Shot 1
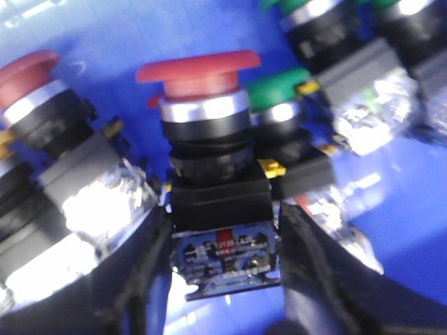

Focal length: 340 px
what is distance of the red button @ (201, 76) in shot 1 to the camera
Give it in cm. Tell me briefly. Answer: 10.0cm.
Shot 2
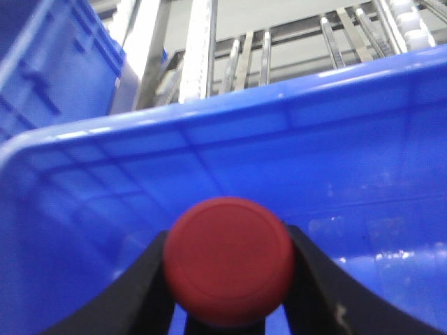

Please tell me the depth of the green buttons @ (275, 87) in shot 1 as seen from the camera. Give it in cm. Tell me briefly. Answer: Somewhere near 13.7cm.
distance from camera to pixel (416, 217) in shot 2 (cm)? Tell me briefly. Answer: Maybe 29.3cm.
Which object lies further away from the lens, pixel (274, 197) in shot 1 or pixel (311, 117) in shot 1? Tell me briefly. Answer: Pixel (311, 117) in shot 1 is more distant.
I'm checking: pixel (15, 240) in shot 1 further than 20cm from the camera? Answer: Nope
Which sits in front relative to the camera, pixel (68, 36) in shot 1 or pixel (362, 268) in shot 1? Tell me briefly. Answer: Pixel (362, 268) in shot 1 sits closer.
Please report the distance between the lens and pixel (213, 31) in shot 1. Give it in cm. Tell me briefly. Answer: 16.0cm, roughly.
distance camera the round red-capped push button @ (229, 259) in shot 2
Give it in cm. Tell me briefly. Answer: Maybe 9.4cm.
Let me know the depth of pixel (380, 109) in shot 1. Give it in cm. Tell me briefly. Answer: Roughly 14.5cm.
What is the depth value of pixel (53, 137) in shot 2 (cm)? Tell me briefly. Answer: Around 24.5cm.
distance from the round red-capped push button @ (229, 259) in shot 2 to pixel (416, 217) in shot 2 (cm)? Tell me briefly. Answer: Somewhere around 25.8cm.
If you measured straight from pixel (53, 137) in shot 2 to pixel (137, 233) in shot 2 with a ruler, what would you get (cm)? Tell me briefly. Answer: I get 15.3cm.
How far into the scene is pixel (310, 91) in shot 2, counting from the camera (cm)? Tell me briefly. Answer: It's about 20.0cm away.
